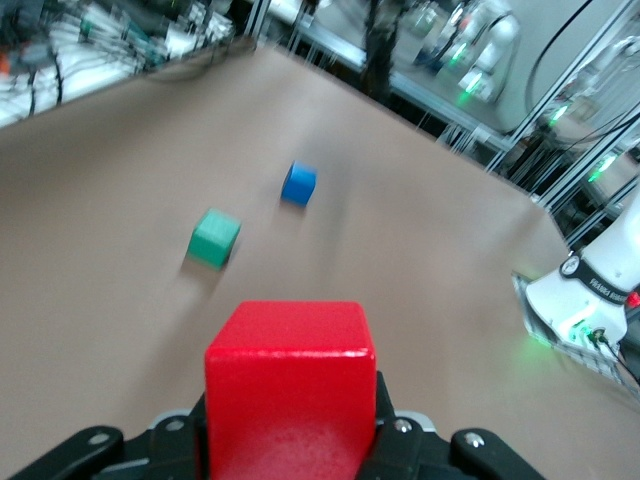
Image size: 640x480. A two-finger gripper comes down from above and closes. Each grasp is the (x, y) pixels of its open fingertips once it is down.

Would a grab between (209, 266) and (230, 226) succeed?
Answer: Yes

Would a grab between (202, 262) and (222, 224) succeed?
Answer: Yes

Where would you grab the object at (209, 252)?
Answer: [[189, 230], [237, 254]]

